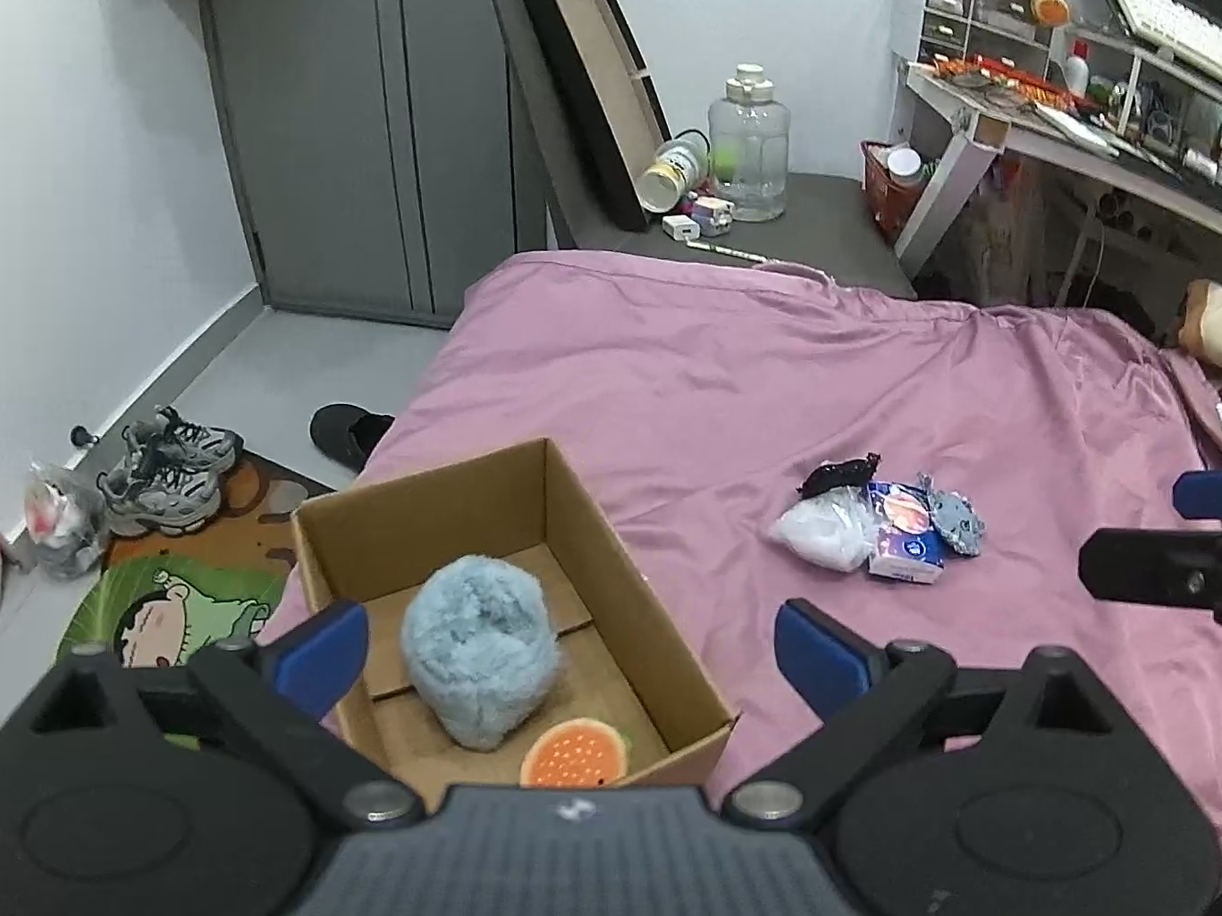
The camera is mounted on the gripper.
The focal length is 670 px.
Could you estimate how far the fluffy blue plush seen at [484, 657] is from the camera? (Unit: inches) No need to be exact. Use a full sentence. The distance between the lens and the fluffy blue plush seen at [484, 657] is 13 inches.
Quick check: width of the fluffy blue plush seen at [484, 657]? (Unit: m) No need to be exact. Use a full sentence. The fluffy blue plush seen at [484, 657] has a width of 0.08 meters.
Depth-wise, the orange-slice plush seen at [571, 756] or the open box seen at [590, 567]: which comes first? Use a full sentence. Of the open box seen at [590, 567] and the orange-slice plush seen at [571, 756], the one nearer the lens is the orange-slice plush.
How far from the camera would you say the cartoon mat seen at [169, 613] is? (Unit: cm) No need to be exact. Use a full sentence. The cartoon mat seen at [169, 613] has a depth from the camera of 93 centimeters.
